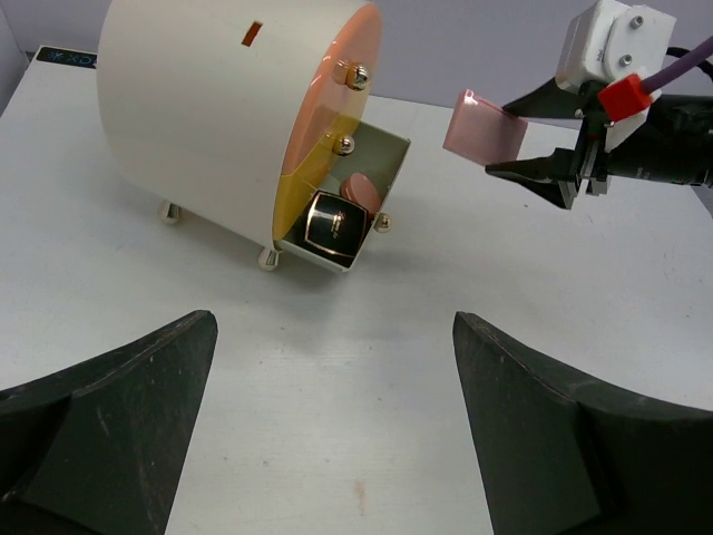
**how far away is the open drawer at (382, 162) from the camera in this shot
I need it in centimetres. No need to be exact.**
About 53 centimetres.

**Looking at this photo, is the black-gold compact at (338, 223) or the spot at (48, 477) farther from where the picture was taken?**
The black-gold compact at (338, 223).

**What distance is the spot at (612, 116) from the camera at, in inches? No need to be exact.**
About 9 inches.

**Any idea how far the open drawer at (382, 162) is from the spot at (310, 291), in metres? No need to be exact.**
About 0.18 metres.

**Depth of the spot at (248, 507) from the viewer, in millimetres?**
About 359 millimetres.

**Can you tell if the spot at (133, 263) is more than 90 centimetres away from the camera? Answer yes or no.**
No.

